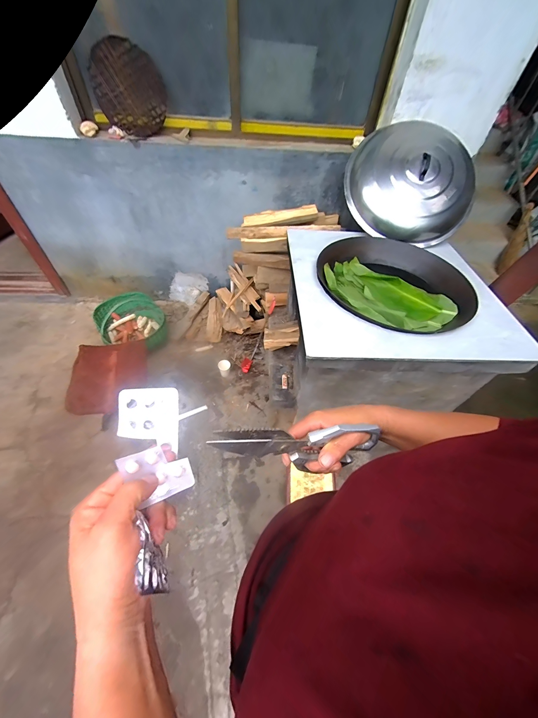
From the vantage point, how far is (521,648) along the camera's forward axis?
12.0 centimetres

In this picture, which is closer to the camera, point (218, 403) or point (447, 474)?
point (447, 474)

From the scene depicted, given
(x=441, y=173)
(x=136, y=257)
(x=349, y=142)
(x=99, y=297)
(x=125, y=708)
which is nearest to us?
(x=125, y=708)

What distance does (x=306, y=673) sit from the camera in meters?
0.143

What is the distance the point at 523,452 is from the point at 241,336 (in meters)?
1.661

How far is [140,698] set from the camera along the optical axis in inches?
7.00

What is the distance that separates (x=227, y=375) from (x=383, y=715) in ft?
4.951

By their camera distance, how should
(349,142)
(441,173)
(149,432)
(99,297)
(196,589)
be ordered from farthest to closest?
(99,297)
(349,142)
(441,173)
(196,589)
(149,432)

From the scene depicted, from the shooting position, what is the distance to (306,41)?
1.166 meters

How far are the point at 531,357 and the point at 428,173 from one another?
850mm

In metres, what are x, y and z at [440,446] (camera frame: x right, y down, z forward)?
(0.149, 0.076, 0.232)

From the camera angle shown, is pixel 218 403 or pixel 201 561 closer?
pixel 201 561

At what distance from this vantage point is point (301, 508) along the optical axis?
358mm

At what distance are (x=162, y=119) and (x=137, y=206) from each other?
0.420 meters

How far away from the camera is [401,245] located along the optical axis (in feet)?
4.065

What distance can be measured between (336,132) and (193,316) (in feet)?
4.260

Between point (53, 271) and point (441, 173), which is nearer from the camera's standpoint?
point (441, 173)

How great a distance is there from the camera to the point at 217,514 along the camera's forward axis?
118.9 centimetres

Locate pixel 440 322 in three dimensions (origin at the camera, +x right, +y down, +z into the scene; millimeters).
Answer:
(646, -138, 1010)

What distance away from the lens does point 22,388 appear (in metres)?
1.505

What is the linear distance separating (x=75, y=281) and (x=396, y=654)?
7.300 ft

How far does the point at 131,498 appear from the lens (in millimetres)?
209

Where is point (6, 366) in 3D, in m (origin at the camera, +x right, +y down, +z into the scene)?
(-1.581, 0.046, 1.614)
